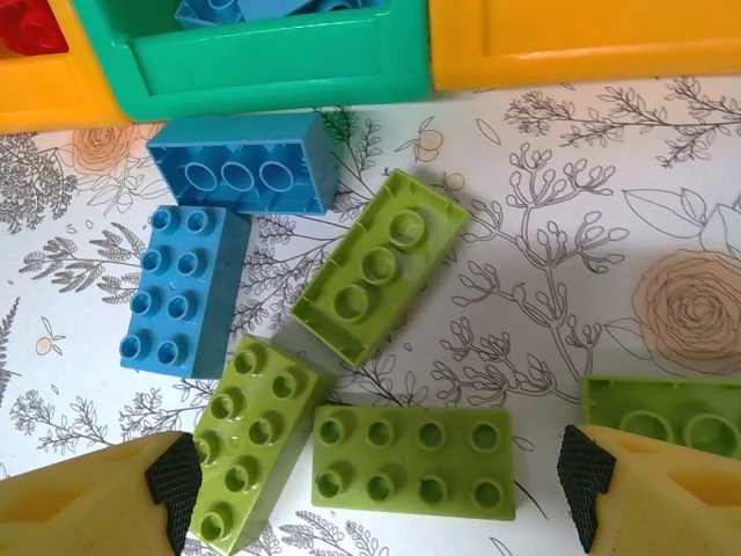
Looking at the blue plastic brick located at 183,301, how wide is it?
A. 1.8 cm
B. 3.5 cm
B. 3.5 cm
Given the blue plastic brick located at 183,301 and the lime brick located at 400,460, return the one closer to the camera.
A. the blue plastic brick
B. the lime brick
B. the lime brick
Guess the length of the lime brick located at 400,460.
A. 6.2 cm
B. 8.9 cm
A. 6.2 cm
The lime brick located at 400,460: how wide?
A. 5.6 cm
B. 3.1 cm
B. 3.1 cm
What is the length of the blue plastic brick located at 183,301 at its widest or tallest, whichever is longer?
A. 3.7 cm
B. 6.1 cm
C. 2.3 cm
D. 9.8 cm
B. 6.1 cm
